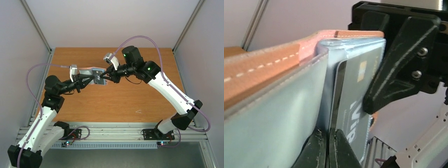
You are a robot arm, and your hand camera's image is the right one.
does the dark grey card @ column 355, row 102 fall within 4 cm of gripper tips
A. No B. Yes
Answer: B
